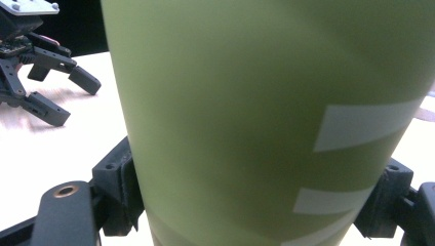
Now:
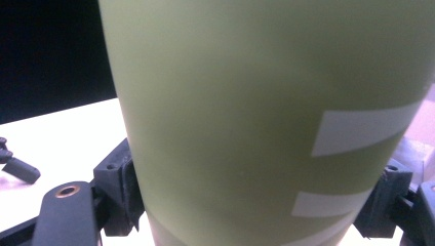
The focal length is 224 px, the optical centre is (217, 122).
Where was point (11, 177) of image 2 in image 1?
[76, 92]
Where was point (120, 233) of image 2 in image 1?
on the gripper
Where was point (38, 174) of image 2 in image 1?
[100, 86]
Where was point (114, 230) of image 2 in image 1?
on the gripper
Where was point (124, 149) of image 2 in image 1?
on the gripper
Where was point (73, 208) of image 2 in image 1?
on the gripper
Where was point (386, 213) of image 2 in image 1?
on the gripper
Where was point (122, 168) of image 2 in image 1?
on the gripper
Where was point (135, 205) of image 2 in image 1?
on the gripper
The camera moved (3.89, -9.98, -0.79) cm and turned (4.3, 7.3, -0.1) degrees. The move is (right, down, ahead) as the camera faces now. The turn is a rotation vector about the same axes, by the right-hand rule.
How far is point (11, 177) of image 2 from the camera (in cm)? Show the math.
Match in image 1: (76, 92)
Lens distortion: small
With the camera's turn undone = (76, 92) rotated by (-4.3, -7.3, 0.1) degrees = (34, 107)
Parallax in y = 107 - 177 = -70 px
Pixels from centre = 107 - 122 = -15 px
Depth = (focal length × move down - pixels from centre × move ahead) / parallax = (224 × (-9.98) - (-15) × (-0.79)) / (-70) = (-2235.52 - 11.85) / (-70) = -2247.37 / (-70) = 32.1 cm
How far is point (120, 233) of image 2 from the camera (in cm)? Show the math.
Match in image 1: it moves with the camera, so can't triangulate
Depth by eye ≈ 7.2 cm
